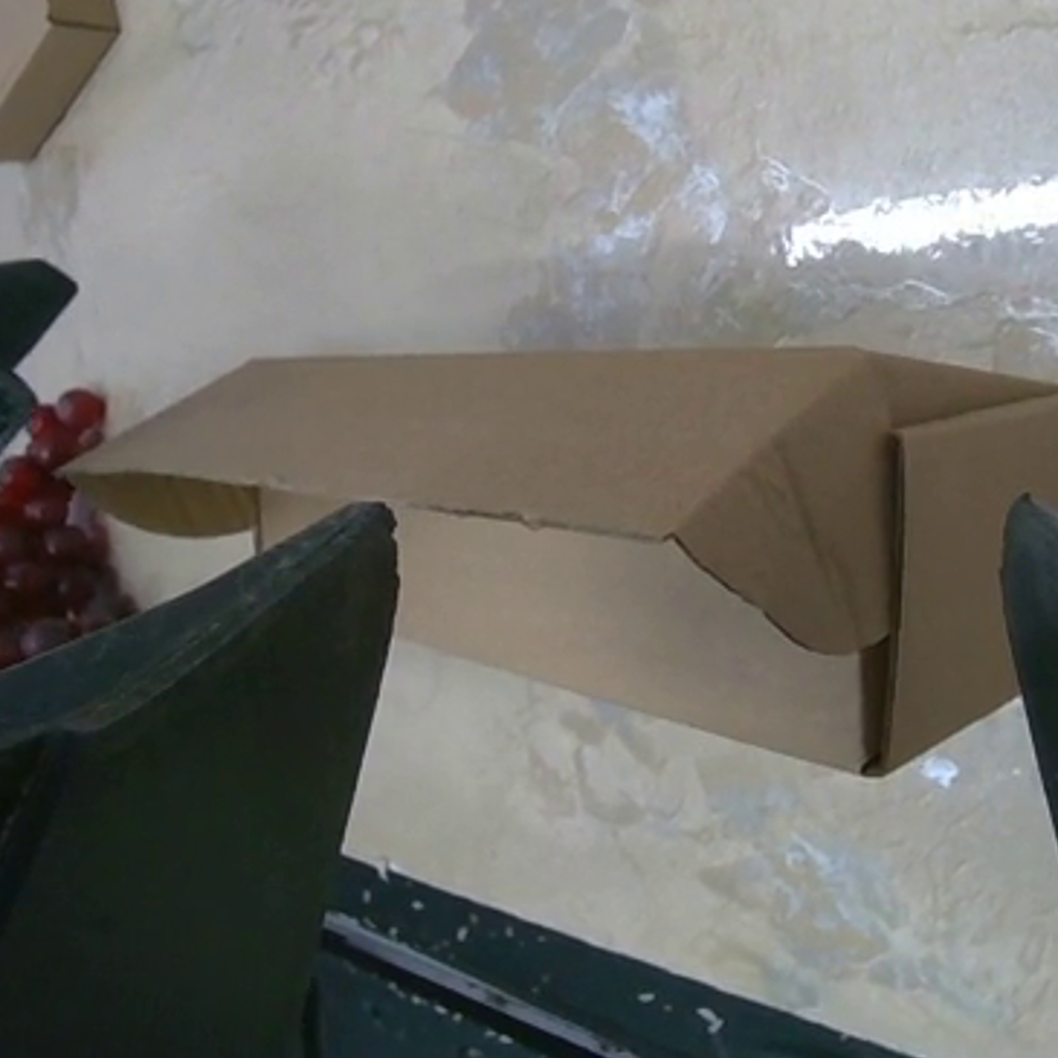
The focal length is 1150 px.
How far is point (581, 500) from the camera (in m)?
0.148
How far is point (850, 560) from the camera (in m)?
0.155
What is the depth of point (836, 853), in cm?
28.2
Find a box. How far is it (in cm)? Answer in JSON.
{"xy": [743, 546], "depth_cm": 14.1}
